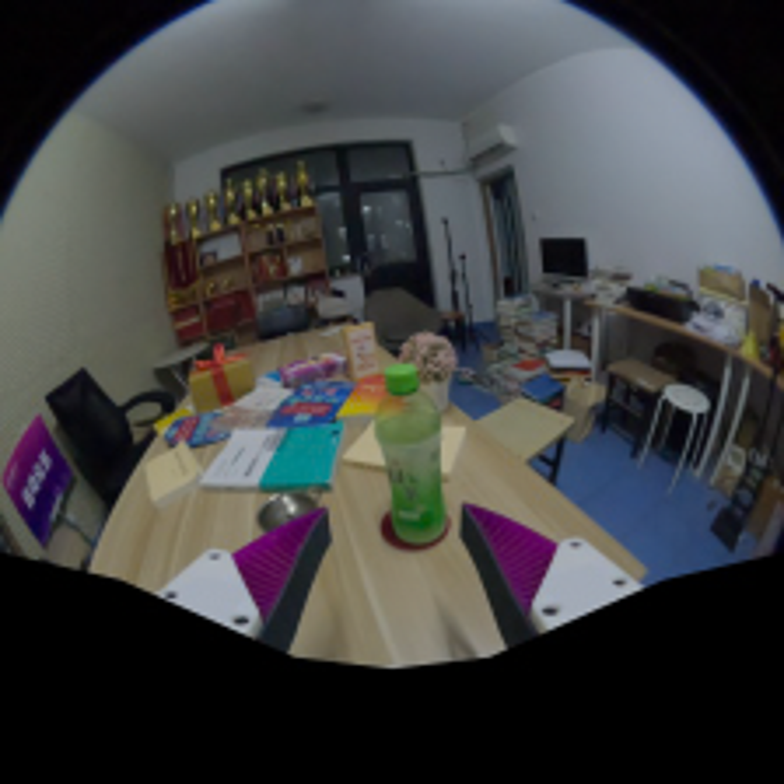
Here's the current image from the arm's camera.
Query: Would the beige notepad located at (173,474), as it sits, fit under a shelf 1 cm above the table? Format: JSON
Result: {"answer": false}
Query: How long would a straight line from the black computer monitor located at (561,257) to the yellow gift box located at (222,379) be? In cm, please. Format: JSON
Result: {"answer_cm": 258.5}
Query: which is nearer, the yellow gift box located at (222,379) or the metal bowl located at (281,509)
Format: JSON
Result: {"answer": "metal bowl"}
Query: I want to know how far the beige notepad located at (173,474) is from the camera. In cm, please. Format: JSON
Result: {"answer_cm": 46.9}
